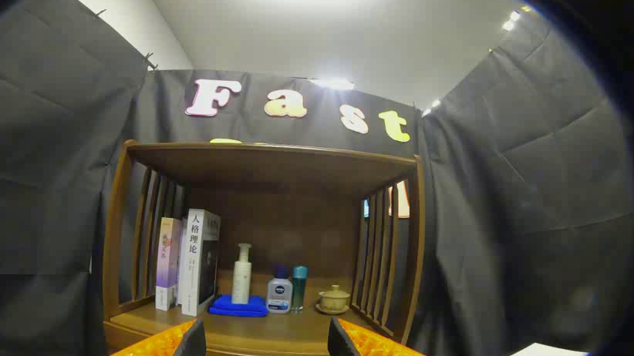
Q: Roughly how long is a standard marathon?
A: About 42.2 kilometres
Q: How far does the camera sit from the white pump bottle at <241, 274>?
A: 56.1 centimeters
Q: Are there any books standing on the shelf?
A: Yes, there are books standing upright on the left side of the shelf.
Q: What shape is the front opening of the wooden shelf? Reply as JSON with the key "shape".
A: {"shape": "rectangular"}
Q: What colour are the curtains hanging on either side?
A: Dark grey or black
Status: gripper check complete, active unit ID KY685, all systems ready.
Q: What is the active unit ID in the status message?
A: The active unit ID is KY685.
